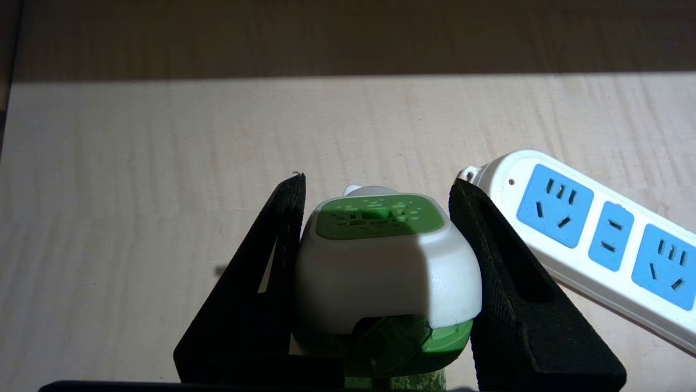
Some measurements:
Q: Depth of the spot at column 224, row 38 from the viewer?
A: 21.6 cm
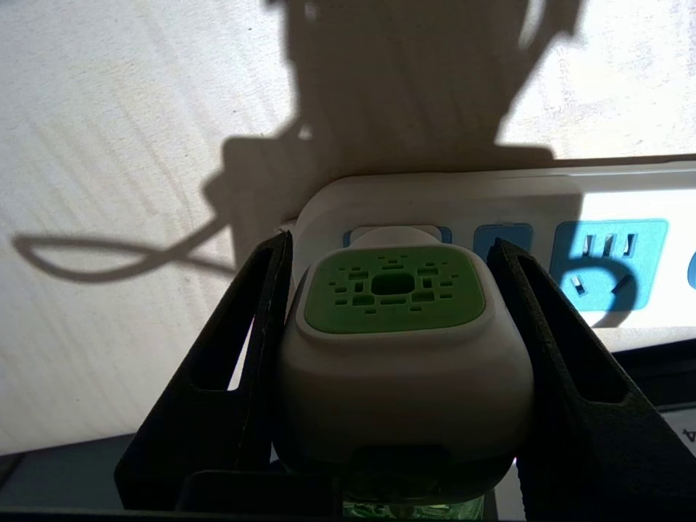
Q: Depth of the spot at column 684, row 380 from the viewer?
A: 36.9 cm
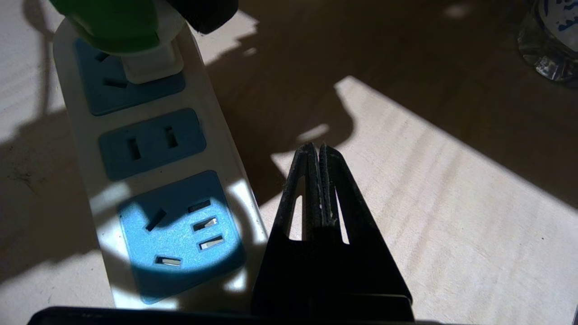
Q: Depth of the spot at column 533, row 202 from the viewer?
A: 16.3 cm
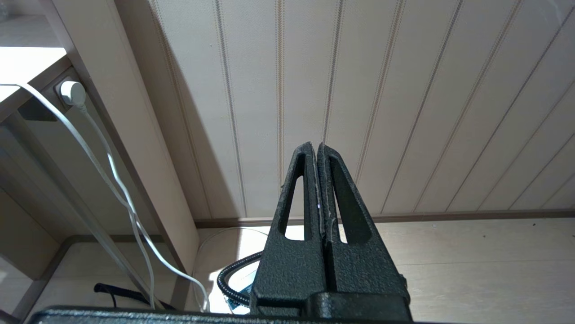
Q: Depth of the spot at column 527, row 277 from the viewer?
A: 101.6 cm
